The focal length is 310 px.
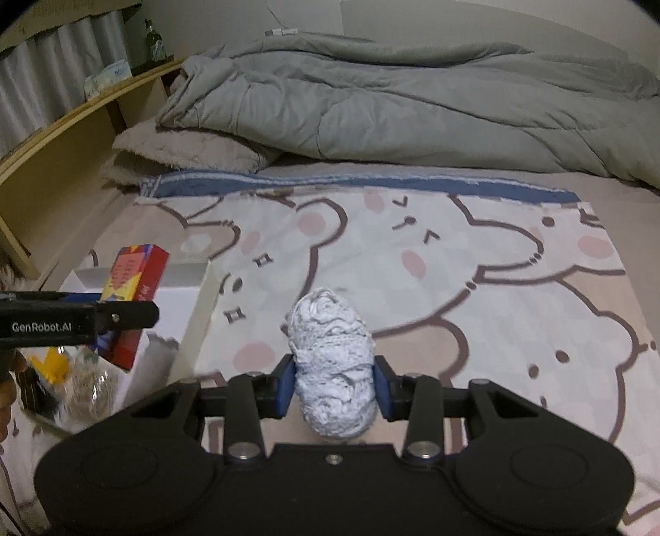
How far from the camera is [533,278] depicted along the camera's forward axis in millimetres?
352

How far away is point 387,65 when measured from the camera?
70.4 centimetres

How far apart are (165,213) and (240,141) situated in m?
0.243

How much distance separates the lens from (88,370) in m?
0.290

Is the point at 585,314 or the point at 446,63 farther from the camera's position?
the point at 446,63

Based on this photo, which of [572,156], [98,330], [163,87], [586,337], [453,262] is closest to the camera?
[98,330]

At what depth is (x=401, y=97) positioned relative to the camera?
588 millimetres

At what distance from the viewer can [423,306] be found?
0.353m

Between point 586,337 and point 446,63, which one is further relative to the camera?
point 446,63

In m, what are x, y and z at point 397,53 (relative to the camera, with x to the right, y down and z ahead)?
(0.172, -0.661, 0.677)

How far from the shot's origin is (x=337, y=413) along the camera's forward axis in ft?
0.387

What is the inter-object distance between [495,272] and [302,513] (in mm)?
395

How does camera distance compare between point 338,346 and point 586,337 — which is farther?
point 586,337

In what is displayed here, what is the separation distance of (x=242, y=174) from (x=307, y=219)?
0.834 ft

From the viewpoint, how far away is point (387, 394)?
10.3cm

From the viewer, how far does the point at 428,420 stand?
68 millimetres

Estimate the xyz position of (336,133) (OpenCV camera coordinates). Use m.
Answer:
(-0.001, -0.330, 0.604)

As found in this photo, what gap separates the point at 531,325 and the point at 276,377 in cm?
31.9

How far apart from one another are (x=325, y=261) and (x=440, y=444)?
1.218 feet

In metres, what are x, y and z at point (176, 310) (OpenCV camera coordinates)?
(-0.228, 0.033, 0.397)

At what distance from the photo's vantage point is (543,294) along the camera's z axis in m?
0.333

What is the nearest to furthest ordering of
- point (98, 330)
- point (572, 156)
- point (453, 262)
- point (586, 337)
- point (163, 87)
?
1. point (98, 330)
2. point (586, 337)
3. point (453, 262)
4. point (572, 156)
5. point (163, 87)

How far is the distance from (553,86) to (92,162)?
1.443m
